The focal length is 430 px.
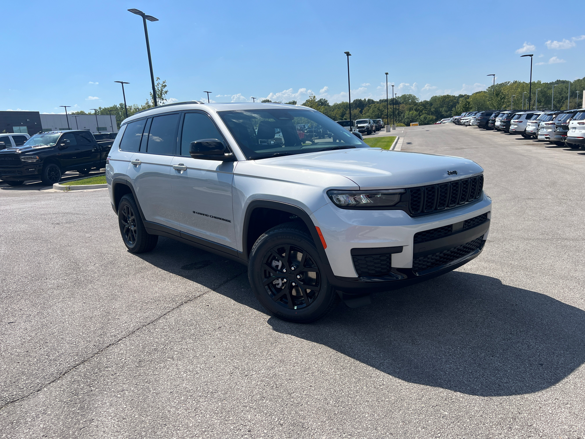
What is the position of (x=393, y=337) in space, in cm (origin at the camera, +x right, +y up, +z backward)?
(80, -93, -342)

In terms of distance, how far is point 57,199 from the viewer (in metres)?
12.3

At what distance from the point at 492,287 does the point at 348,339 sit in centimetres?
178

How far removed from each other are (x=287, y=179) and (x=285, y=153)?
0.74 metres

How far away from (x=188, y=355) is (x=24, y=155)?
629 inches

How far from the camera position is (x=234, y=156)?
4047 mm

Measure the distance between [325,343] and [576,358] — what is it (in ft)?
5.76

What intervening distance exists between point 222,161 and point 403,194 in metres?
1.81

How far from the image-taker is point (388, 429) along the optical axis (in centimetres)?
240

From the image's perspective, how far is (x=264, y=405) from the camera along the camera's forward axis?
2658 millimetres

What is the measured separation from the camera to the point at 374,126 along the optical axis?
5566cm

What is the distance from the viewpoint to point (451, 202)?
3508 mm

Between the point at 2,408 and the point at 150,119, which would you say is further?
the point at 150,119

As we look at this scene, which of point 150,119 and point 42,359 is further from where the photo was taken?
point 150,119

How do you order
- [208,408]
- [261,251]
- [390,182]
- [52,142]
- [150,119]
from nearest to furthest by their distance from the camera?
[208,408] < [390,182] < [261,251] < [150,119] < [52,142]

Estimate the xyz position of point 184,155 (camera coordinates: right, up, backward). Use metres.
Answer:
(-1.18, 0.70, -4.73)

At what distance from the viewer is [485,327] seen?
350cm

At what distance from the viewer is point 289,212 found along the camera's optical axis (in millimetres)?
3697

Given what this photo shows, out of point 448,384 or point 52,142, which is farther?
point 52,142

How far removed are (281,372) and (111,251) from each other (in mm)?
4252

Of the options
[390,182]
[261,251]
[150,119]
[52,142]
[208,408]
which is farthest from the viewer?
[52,142]

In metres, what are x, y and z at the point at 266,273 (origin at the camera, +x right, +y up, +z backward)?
(-0.23, -0.47, -3.80)

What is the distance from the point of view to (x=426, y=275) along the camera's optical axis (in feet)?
10.7
